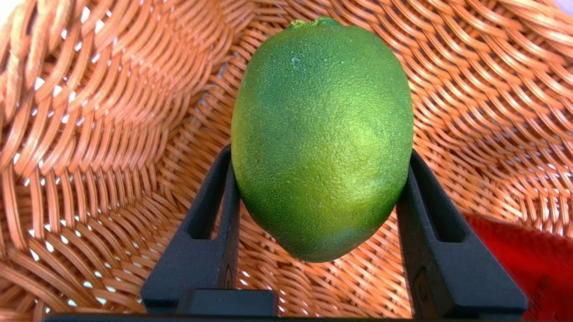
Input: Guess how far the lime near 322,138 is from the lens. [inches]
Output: 3.2
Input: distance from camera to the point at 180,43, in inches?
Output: 5.0
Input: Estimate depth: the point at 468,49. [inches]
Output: 5.3
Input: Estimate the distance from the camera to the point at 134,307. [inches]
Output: 4.3
